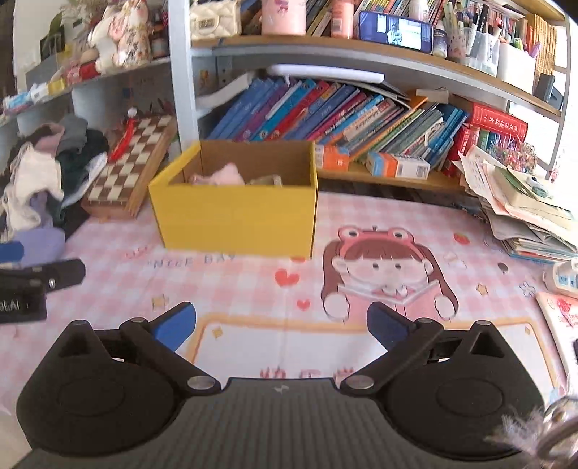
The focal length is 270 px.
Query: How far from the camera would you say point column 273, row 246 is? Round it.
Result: Along the camera's viewing axis, point column 273, row 246 is 16 inches out.
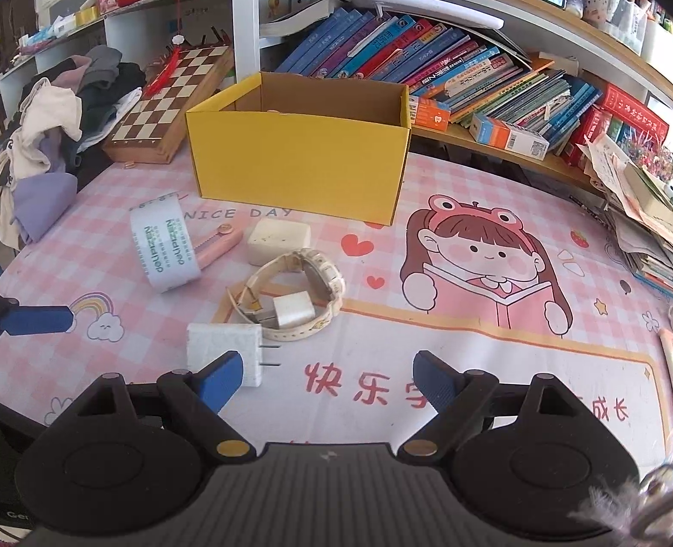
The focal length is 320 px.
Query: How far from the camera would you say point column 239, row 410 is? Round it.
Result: Along the camera's viewing axis, point column 239, row 410 is 8 inches out.
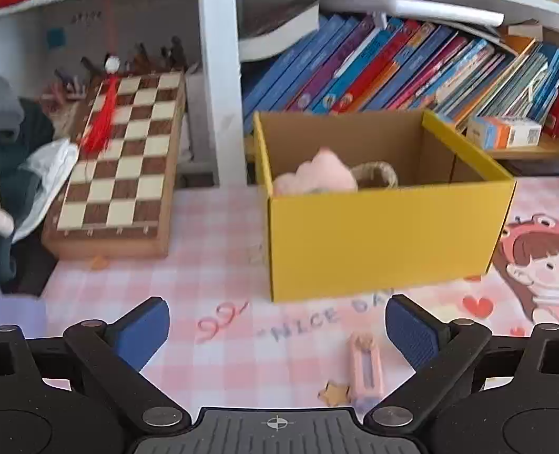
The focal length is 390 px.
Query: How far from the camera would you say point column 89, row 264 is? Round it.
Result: Along the camera's viewing axis, point column 89, row 264 is 16 inches out.
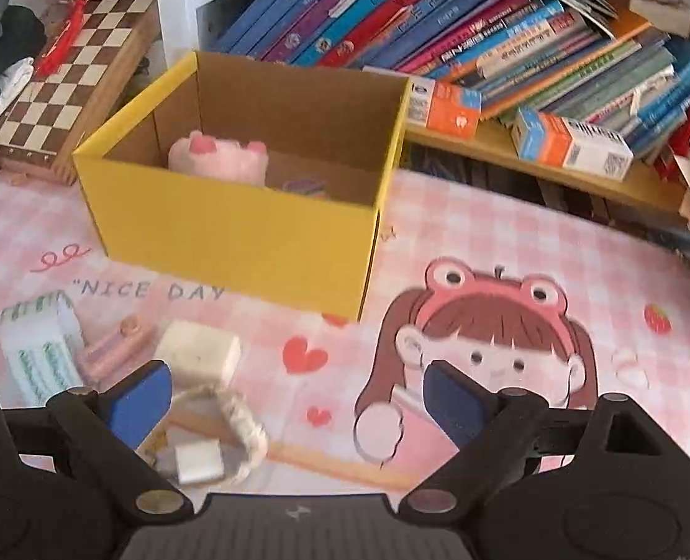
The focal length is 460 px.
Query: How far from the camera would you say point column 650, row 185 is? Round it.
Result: Along the camera's viewing axis, point column 650, row 185 is 19 inches out.
